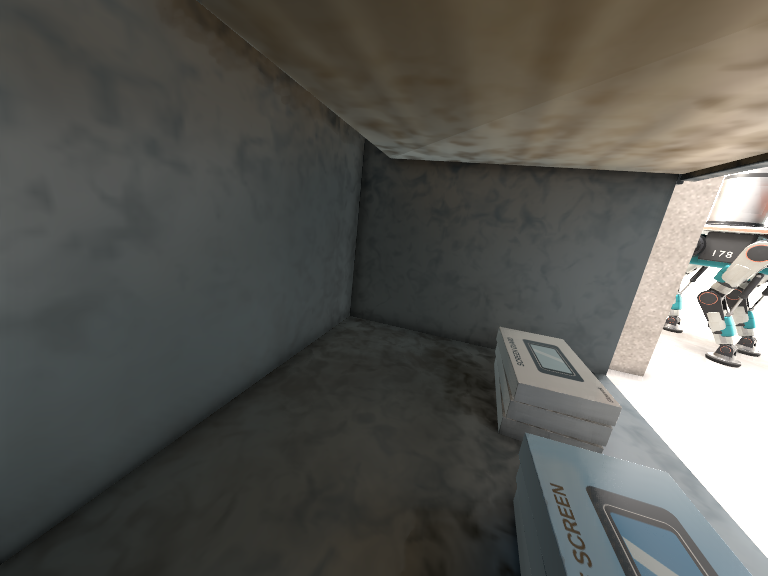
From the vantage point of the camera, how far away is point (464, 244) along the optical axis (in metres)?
0.48

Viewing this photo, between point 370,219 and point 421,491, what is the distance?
430 mm

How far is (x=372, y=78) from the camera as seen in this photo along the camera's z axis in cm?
20.8

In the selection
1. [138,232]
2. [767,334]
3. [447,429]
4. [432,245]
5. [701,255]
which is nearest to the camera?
[138,232]

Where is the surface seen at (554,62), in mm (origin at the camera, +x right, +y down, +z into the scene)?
(103, -136, 163)

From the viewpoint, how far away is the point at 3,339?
0.462 feet

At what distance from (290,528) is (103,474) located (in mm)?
142

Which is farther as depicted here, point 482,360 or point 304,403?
point 482,360

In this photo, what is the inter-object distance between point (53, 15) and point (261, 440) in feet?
1.01

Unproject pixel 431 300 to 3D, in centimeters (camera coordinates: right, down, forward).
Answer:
(9.1, 2.4, 52.2)

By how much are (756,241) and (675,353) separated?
523 millimetres

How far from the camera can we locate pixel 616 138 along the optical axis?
0.27 meters

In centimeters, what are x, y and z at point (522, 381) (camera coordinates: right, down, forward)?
(14.4, 9.7, 28.1)

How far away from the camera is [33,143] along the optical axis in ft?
0.45

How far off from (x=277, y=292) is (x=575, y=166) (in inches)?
17.86

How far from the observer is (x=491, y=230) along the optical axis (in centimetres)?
46.3

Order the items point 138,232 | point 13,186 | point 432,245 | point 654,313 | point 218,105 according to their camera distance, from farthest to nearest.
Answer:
point 654,313
point 432,245
point 218,105
point 138,232
point 13,186

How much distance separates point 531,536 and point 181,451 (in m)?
0.28

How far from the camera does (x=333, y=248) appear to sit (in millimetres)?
462

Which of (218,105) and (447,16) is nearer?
(447,16)

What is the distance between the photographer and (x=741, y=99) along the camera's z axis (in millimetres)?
179

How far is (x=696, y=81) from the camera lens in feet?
0.54

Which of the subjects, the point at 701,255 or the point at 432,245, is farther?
the point at 701,255
